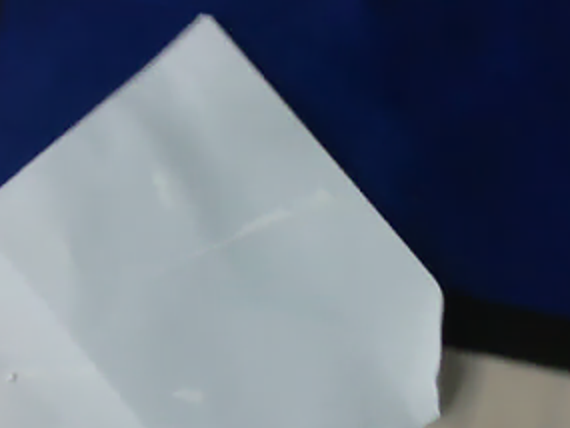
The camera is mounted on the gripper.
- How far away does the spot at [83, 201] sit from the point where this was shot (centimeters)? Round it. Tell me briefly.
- That's 42 centimeters.
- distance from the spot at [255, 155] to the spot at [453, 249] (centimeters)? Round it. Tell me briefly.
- About 10 centimeters, straight-line.
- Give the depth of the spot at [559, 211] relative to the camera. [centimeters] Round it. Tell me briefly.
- Roughly 43 centimeters.
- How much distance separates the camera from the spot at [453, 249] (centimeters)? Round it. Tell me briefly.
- Somewhere near 43 centimeters.
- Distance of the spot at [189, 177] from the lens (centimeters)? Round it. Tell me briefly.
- Somewhere near 42 centimeters.
